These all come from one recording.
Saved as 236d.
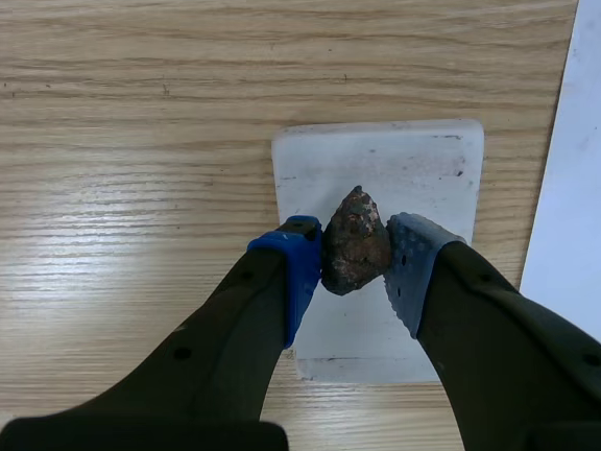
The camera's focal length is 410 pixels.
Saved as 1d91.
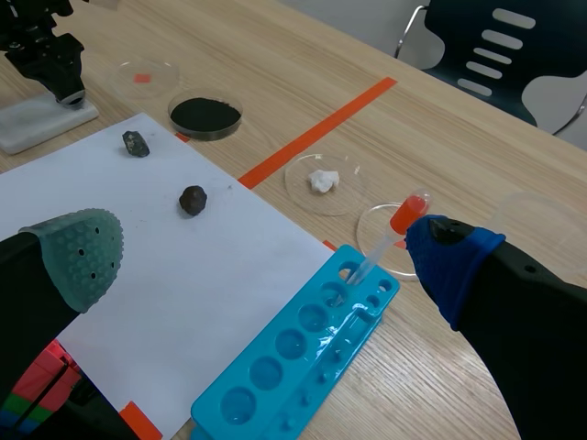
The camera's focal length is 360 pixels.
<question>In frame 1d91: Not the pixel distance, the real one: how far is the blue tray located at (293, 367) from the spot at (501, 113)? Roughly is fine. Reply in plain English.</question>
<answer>50 cm or so.</answer>
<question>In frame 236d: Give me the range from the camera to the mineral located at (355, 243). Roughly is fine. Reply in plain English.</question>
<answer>12 cm from the camera.</answer>
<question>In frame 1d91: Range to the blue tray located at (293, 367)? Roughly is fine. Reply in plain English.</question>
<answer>20 cm or so.</answer>
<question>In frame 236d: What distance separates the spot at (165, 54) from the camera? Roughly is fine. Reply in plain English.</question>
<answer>Approximately 12 cm.</answer>
